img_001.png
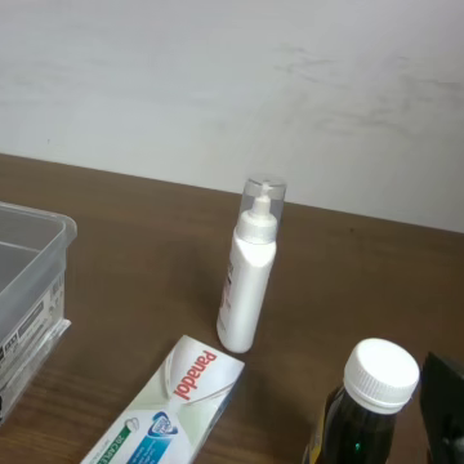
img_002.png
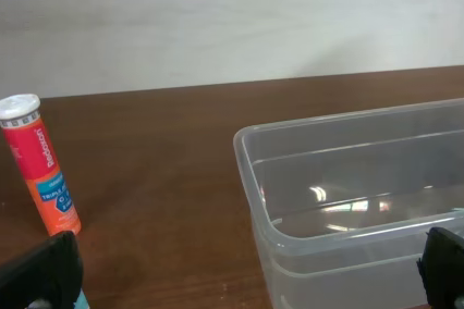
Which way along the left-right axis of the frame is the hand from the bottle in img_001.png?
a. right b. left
b.
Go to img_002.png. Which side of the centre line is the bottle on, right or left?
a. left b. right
a.
